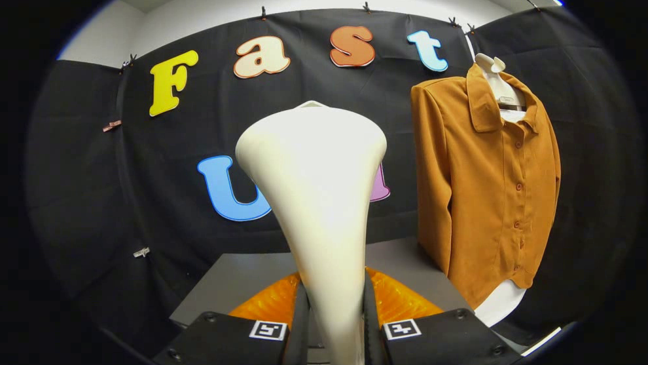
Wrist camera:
<question>Determine whether the garment steamer at column 320, row 195 or the point at column 219, row 238 is closer to the camera.</question>
<answer>the garment steamer at column 320, row 195</answer>
<question>Estimate the camera's range to the point at column 378, row 210.</question>
<answer>around 88.8cm</answer>
<question>Tell me the distance between the camera and the point at column 477, row 172.</question>
<answer>around 30.6cm</answer>
<question>I'd like to know which is nearer the camera: the point at column 213, row 275 or the point at column 408, row 67.</question>
<answer>the point at column 213, row 275</answer>
<question>What's the as-the-crow-flies distance from the point at column 477, row 172 to the garment steamer at column 320, row 195?</question>
<answer>around 33.8cm</answer>
<question>How far does the camera sit from the point at column 339, row 86?</question>
<answer>around 79.1cm</answer>
<question>Can you estimate how far the point at column 339, row 86 is from the point at column 378, row 210?</question>
<answer>around 62.1cm</answer>
<question>Estimate the distance that separates the point at column 408, row 67 and the point at column 213, row 275.</question>
<answer>around 116.4cm</answer>
